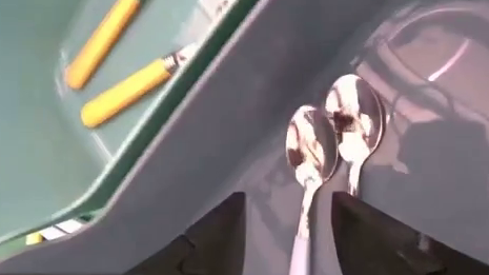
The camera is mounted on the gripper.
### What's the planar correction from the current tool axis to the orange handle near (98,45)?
13.1 centimetres to the left / 3.8 centimetres up.

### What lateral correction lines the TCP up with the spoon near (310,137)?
1.6 centimetres to the right.

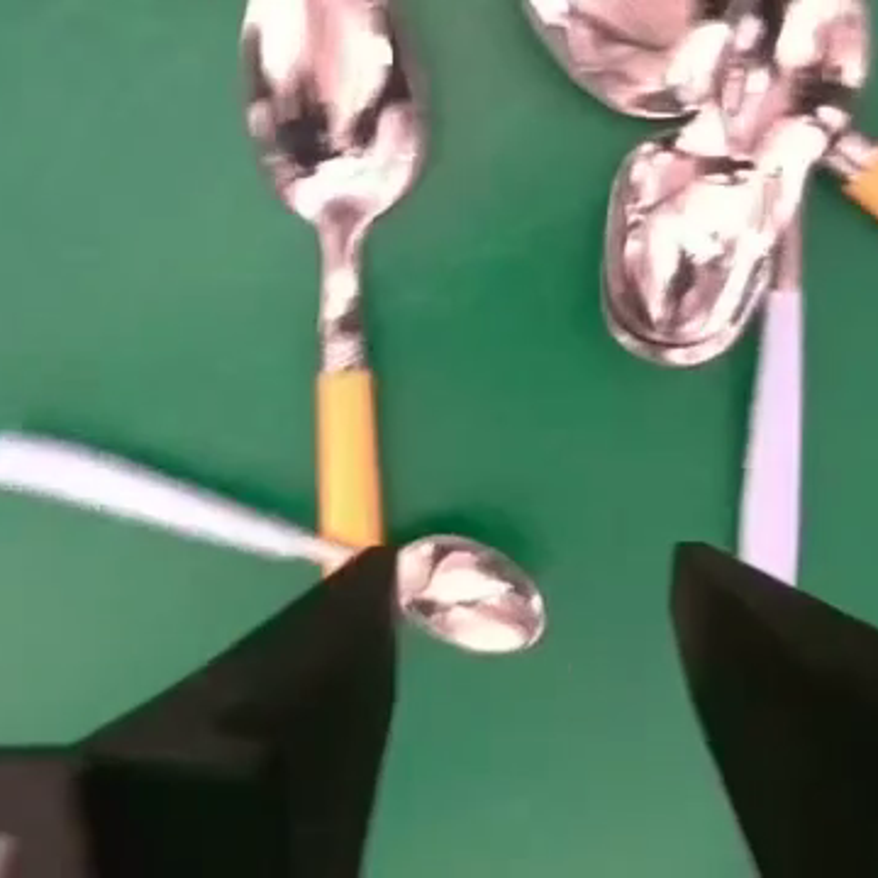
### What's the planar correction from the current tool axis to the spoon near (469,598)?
0.7 centimetres to the left / 5.4 centimetres down.

